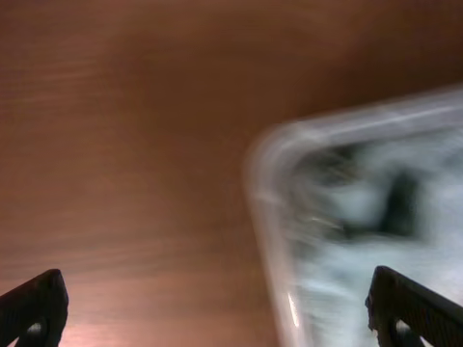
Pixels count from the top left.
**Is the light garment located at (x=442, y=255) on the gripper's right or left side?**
right

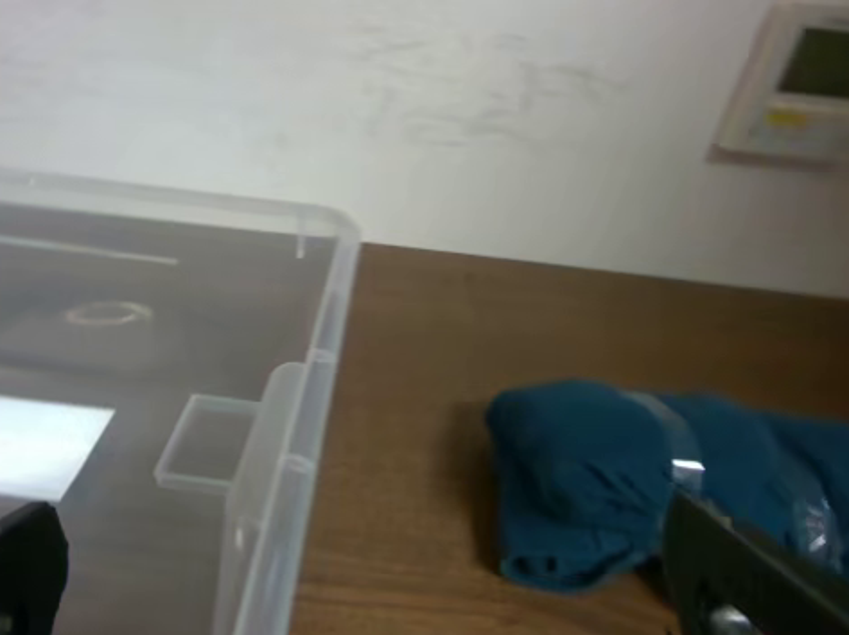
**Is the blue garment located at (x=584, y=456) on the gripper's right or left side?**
right

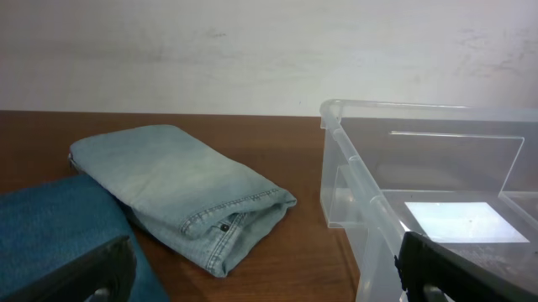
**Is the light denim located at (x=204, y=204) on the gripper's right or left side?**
left

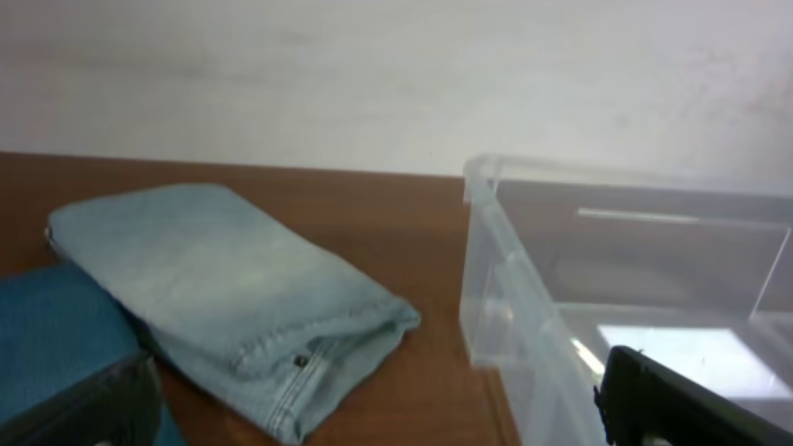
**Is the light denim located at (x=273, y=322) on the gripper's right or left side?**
left

